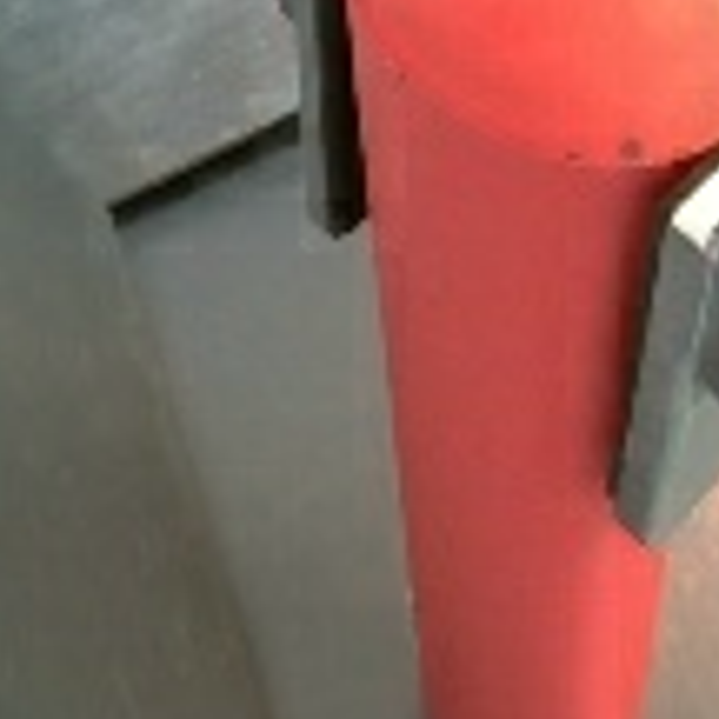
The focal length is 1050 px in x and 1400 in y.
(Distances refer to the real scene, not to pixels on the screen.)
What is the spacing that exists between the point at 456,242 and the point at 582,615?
0.062 meters

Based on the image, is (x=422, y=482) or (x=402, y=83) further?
(x=422, y=482)

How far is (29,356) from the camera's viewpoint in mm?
273

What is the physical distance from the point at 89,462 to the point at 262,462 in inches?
2.06

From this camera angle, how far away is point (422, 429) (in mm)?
167

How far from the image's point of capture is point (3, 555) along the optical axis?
0.732ft

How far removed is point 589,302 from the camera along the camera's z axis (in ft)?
0.450

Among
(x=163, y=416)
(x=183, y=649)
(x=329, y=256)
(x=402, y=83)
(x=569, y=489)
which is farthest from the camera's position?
(x=329, y=256)

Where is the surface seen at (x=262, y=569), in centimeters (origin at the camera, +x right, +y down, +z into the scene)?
(-2.5, 4.2, 27.8)

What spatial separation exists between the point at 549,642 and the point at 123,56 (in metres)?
0.233

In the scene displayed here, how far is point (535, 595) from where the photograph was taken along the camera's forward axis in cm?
17.2

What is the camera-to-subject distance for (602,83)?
0.129 meters

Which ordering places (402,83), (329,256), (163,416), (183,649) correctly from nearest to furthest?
(402,83), (183,649), (163,416), (329,256)

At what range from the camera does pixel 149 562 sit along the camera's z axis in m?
0.253

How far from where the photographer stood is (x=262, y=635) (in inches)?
10.50

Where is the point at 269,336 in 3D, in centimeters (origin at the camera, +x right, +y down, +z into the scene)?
(-2.7, -0.5, 32.2)

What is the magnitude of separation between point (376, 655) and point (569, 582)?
0.323 feet

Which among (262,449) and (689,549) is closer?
(689,549)

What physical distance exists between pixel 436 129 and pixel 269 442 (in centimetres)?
17.7

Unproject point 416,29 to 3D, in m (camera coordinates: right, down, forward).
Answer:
(0.007, -0.030, 0.131)

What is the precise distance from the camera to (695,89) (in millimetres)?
126

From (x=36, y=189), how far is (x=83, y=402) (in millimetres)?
72
